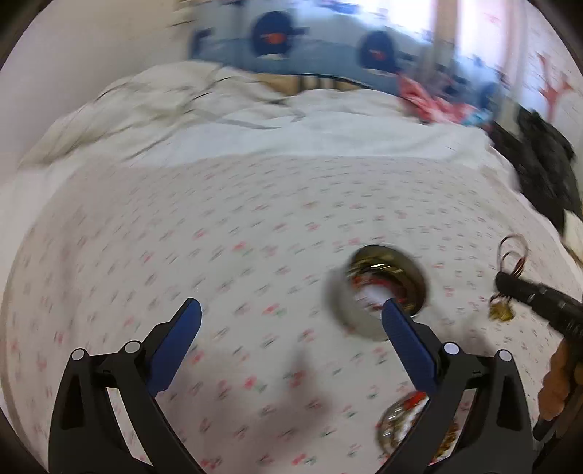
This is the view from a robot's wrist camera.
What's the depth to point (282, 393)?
Roughly 16.1 cm.
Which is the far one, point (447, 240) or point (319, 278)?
Point (447, 240) sits farther back.
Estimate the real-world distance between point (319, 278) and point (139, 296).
Just about 20.7 cm.
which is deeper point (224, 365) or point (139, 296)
Probably point (139, 296).
